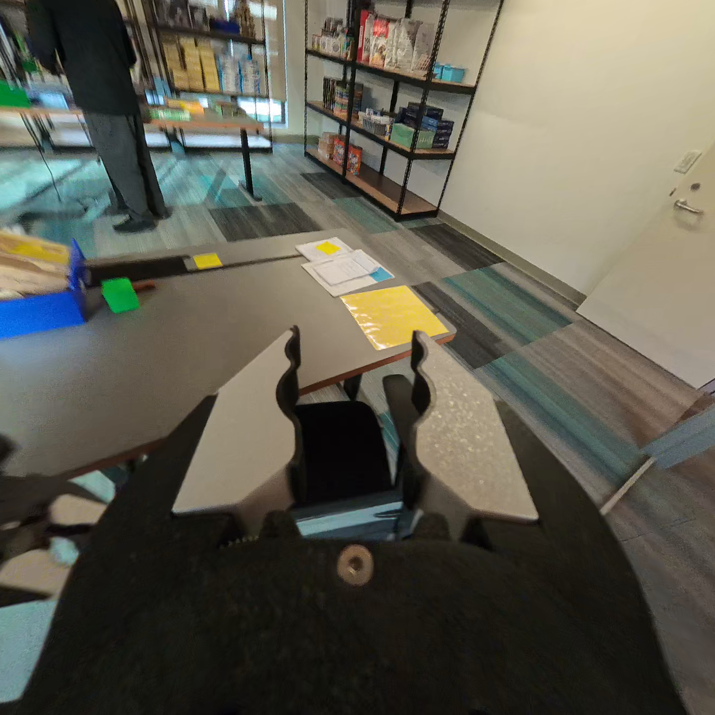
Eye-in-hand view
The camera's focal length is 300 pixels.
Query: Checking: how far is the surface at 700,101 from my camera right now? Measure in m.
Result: around 1.77 meters
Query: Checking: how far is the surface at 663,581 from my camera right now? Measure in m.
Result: around 1.23 meters
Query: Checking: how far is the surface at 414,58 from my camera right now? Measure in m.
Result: around 2.94 meters
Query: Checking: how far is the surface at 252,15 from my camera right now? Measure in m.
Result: around 3.77 meters
